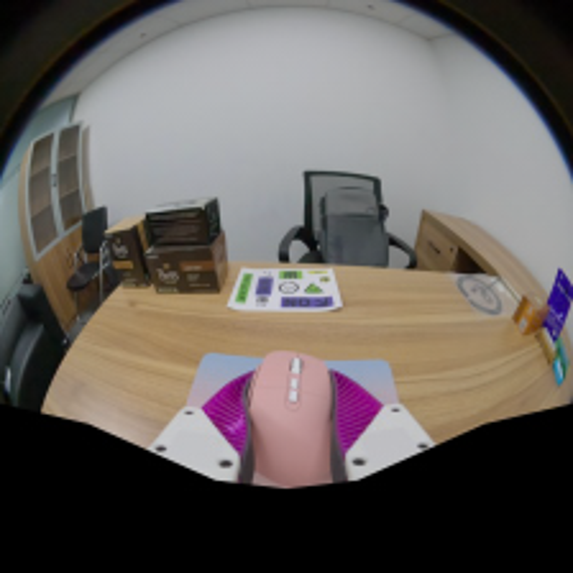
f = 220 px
How far is point [180, 216] from me, looking through this camera? Measure in mm. 353 millimetres.
Check whether the distance from the camera to point [228, 116] is below 520 millimetres. Write 1 for yes and 0 for no. 0
Looking at this photo, what's the depth of point [408, 277]? Measure in mm. 471 millimetres.
hey which is further back, point [231, 336] or point [438, 141] Point [438, 141].
From this vantage point, how far off is point [456, 246]? Measure in mm. 785 millimetres.
